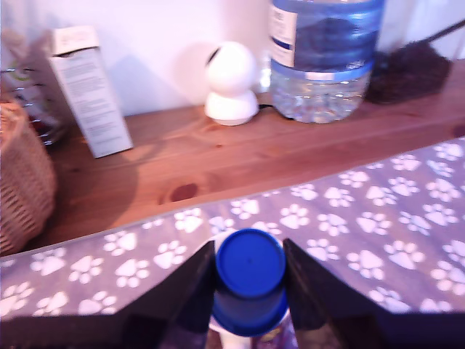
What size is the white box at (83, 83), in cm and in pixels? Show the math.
Real span ≈ 16.3 cm
Edges: (66, 28), (107, 154)
Apparent span = sqrt((107 - 66)^2 + (154 - 28)^2) = 133 px
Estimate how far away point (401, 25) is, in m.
0.498
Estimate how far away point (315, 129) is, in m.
0.490
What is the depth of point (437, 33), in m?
0.514
